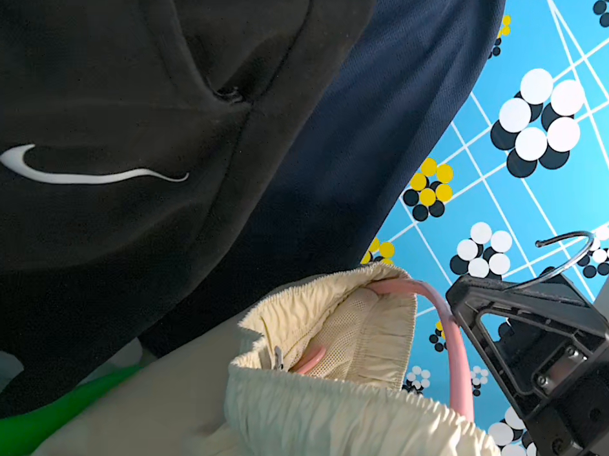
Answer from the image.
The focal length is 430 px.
camera to pixel [15, 75] distance pls
Roughly is fine.

15 cm

Depth estimate for pixel [203, 86], please. Roughly is fine.

15 cm

How far is pixel [47, 266] beyond pixel [48, 178] as seen from the camera? Roughly is fine.

4 cm

Pixel [498, 61] is how far from the camera? Roughly is fine.

62 cm

Could you check which is nearer to the camera, pixel [232, 109] or pixel [419, 125]?

pixel [232, 109]

Distance of pixel [498, 61] relative to pixel [15, 75]? Roughly is fine.

63 cm

